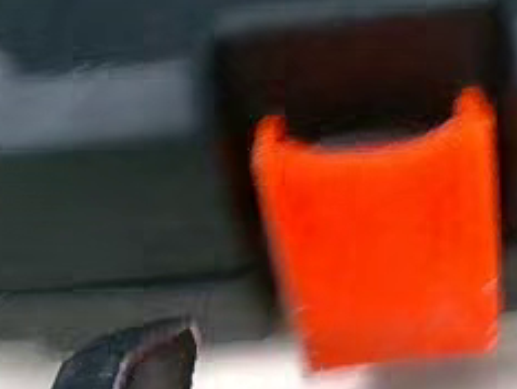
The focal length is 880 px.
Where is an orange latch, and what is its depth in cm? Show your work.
Pixel: (383, 228)
Edges: (273, 250), (499, 217)
Span in pixels = √((499 - 273)² + (250 - 217)²) = 228 px
True span ≈ 2.7 cm
Depth = focal length · true span / span in pixels = 880 · 2.7 / 228 = 10.4 cm
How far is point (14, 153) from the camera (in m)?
0.11
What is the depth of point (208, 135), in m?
0.10
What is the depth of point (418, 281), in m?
0.11
